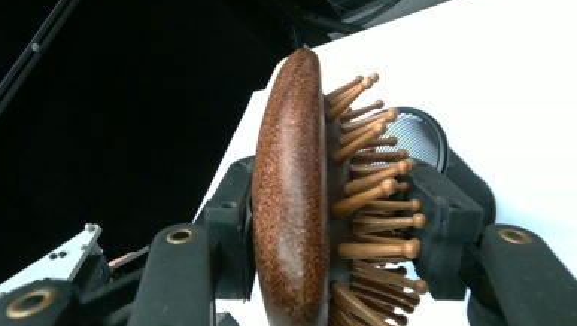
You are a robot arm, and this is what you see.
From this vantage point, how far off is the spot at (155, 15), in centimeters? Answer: approx. 124.8 centimeters
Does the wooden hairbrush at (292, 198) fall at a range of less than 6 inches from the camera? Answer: yes
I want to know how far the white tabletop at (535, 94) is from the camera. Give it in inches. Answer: approx. 10.0 inches
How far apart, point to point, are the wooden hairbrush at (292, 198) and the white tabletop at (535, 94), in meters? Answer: approx. 0.284 meters
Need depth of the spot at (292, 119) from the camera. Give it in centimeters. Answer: approx. 7.1 centimeters
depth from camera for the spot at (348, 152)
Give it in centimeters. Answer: approx. 8.9 centimeters
